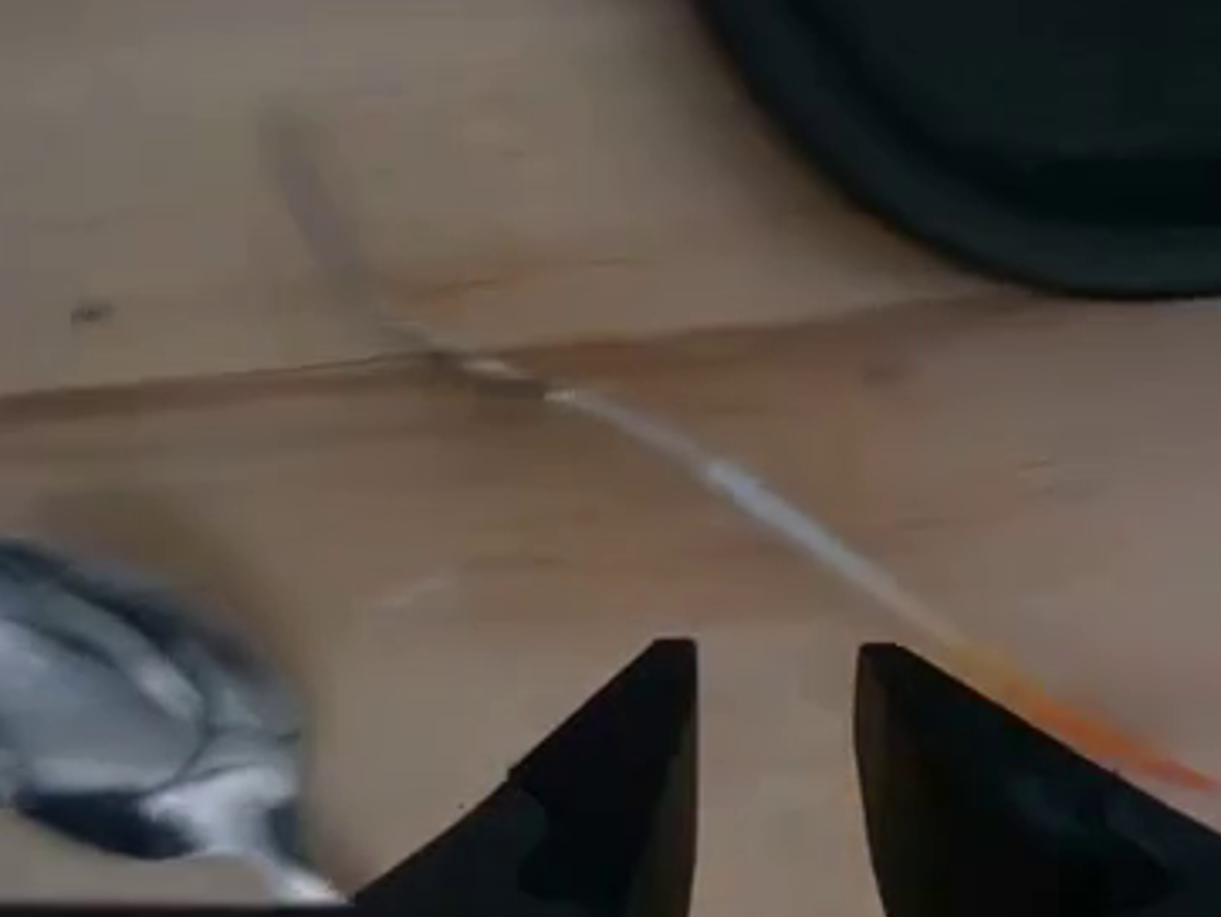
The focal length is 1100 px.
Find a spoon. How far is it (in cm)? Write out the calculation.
Location: (72, 702)
Edge pixels: (55, 834), (168, 595)
Size in the image = √((168 - 55)² + (834 - 595)²) = 264 px
Physical size ≈ 3.9 cm
Depth = focal length · physical size / size in the image = 1100 · 3.9 / 264 = 16.2 cm
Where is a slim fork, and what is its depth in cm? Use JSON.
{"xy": [786, 522], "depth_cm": 17.0}
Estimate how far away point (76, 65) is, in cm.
14.4
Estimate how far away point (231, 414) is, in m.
0.155
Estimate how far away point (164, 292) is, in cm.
15.1
